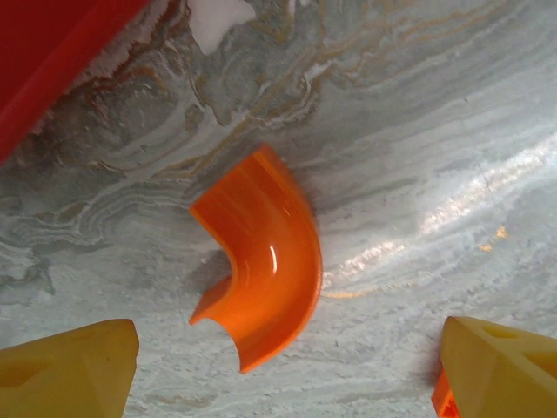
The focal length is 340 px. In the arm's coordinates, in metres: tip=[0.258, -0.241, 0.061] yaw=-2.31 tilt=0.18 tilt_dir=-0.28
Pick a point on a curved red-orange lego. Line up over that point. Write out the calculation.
Curved red-orange lego: at (265, 262)
Where the gripper would land: (294, 280)
Gap right in the image ≈ -0.011 m
Gap up in the image ≈ 0.008 m
Image right, in the arm's axes = (cos(yaw), sin(yaw)) = (cos(-2.31), sin(-2.31)) = (-0.674, -0.739)
Image up, in the arm's axes = (-sin(yaw), cos(yaw)) = (0.739, -0.674)
Move = gap right × image right + gap up × image up = -0.011 × (-0.674, -0.739) + 0.008 × (0.739, -0.674) = (0.013, 0.003) m
Goal = tip + move = (0.258, -0.241) + (0.013, 0.003) = (0.271, -0.238) m
Length of the move = √(0.013² + 0.003²) = 0.013 m
Already lined up (within 0.02 m)? 0.013 < 0.02, so yes
